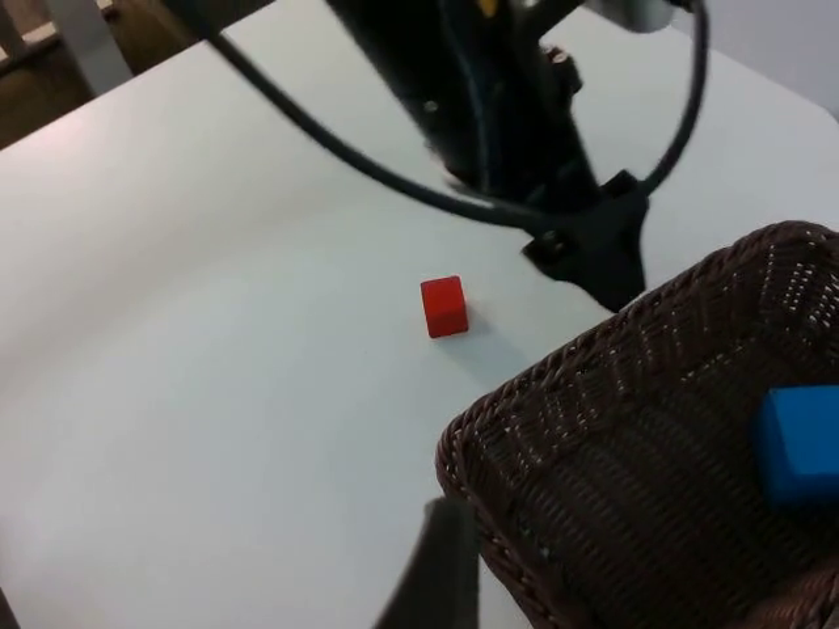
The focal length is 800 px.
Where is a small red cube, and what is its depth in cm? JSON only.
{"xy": [445, 305], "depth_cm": 54.2}
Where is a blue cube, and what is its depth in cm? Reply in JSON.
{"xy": [797, 447], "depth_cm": 42.2}
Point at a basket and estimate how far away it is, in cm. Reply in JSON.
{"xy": [590, 434], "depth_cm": 49.5}
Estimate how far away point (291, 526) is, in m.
0.50
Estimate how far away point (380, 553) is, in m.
0.48
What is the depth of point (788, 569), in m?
0.44
